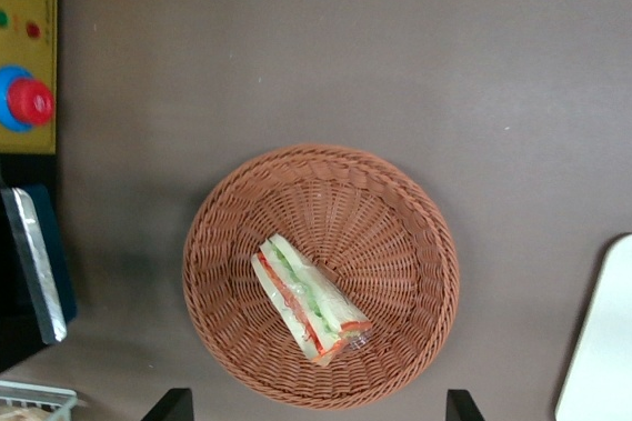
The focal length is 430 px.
What's the brown wicker basket's width (centimetres)? No need to be exact. Spell it out.
Answer: Twenty-nine centimetres
